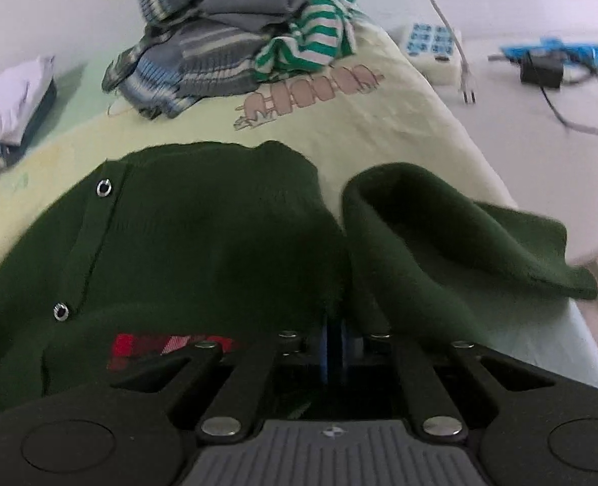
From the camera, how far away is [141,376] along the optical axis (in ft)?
0.238

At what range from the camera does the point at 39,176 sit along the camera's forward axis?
0.338 metres

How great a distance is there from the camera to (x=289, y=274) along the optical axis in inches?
5.72

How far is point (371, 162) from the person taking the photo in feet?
0.756

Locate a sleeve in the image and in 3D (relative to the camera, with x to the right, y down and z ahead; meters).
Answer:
[442, 231], at (0.052, -0.004, 0.129)

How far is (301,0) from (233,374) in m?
0.343

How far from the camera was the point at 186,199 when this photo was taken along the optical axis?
179mm

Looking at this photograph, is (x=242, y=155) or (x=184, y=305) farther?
(x=242, y=155)

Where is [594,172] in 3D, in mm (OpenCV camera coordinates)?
(348, -80, 338)

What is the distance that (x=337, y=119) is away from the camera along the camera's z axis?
0.870 feet

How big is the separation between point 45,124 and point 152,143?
0.898 ft

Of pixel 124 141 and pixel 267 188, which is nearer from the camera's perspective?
pixel 267 188

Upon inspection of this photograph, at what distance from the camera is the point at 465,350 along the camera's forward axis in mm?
81

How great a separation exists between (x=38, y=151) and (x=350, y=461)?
1.618 ft

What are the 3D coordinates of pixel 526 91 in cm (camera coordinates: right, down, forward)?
(33.2, -22.3, 44.8)

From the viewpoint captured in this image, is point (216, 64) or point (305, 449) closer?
point (305, 449)

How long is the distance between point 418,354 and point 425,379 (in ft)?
0.040

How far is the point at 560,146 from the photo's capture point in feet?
1.222
